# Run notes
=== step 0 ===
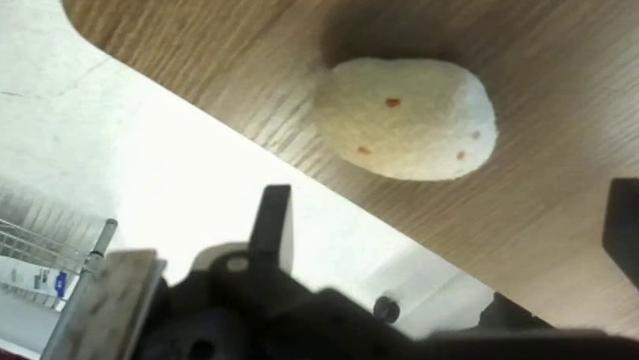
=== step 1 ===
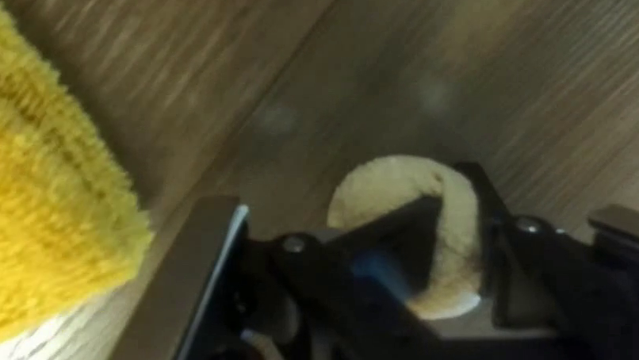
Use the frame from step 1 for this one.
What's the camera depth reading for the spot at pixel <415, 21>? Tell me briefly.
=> Somewhere near 14.0 cm.
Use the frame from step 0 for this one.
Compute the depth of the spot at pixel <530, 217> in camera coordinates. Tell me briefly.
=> I'd say 23.2 cm.
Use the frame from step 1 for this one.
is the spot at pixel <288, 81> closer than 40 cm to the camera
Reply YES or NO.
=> YES
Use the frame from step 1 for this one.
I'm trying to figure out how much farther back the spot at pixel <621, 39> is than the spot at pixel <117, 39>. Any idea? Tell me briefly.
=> 2.5 cm more distance.
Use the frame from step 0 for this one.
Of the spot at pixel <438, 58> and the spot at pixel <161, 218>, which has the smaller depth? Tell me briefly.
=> Closer: the spot at pixel <438, 58>
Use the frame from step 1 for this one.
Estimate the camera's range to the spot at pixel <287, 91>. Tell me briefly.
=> It's 14.5 cm away.
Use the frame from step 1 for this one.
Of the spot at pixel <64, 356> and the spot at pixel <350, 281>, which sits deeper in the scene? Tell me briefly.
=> The spot at pixel <64, 356>, I'd say.
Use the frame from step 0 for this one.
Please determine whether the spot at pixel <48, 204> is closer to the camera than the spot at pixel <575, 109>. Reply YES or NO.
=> NO
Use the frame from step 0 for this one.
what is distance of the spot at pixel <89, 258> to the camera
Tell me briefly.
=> About 125.6 cm from the camera.
